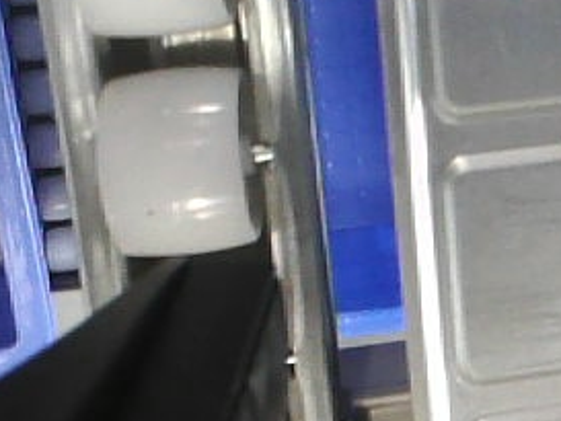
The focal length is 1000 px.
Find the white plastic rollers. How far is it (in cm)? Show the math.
Location: (171, 155)
Opposite edges: (98, 172), (245, 153)
Span in pixels = √((245 - 98)² + (172 - 153)²) = 148 px
Physical span ≈ 2.4 cm
Depth = focal length · physical span / span in pixels = 1000 · 2.4 / 148 = 16.2 cm
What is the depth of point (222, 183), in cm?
16.5
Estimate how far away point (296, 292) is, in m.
0.18
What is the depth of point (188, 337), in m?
0.10
